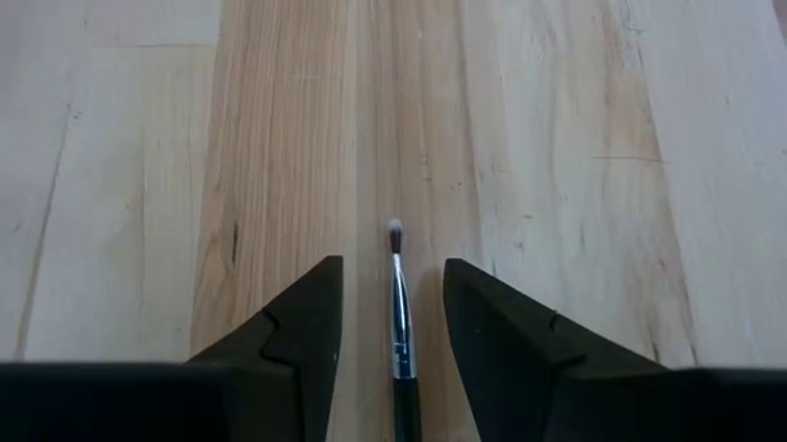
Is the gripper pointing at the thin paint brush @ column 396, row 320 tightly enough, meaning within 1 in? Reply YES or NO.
YES.

